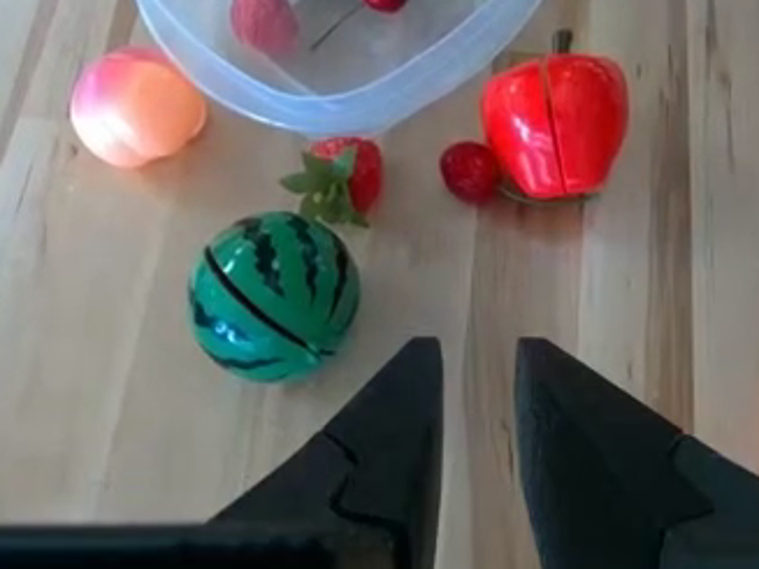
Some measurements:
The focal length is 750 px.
(1) Spin the picture half a turn in its own plane. Which side of the peach ball @ (x=135, y=105) is the strawberry @ (x=342, y=177) on then, left or right?
Solution: Left
(2) Would a coin placed midway between the strawberry @ (x=342, y=177) and the peach ball @ (x=135, y=105) be on the left of the peach ball @ (x=135, y=105) in the photo?
Solution: No
(3) If the image is revealed gradually from the bottom up, which of the strawberry @ (x=342, y=177) or the striped green ball @ (x=275, y=293) appears first?
Solution: The striped green ball
